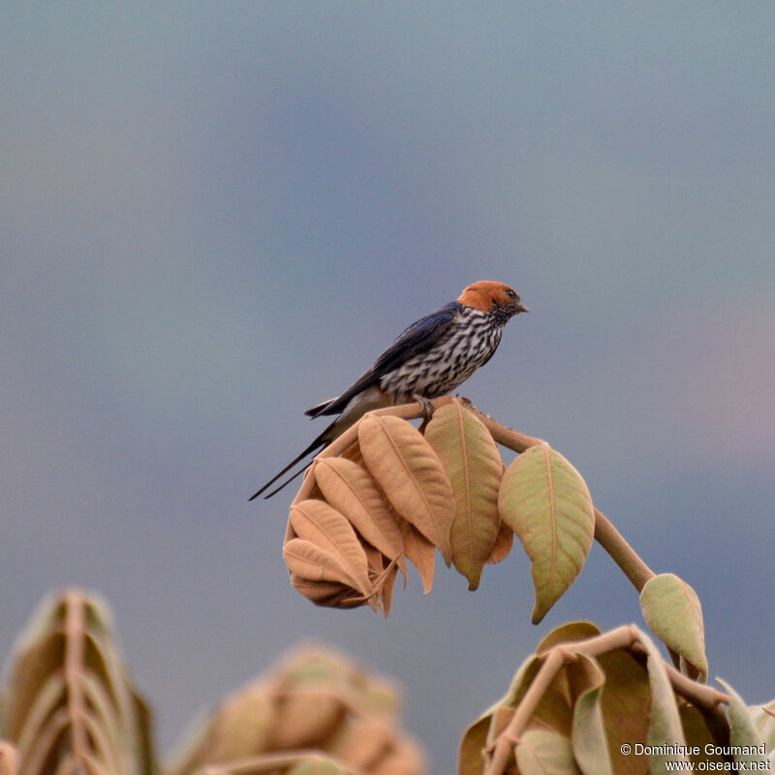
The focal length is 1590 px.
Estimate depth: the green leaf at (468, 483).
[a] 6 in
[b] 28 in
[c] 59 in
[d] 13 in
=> b
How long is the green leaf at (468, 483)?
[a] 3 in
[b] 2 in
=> a
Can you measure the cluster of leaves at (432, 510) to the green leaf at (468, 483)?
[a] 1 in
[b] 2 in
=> a
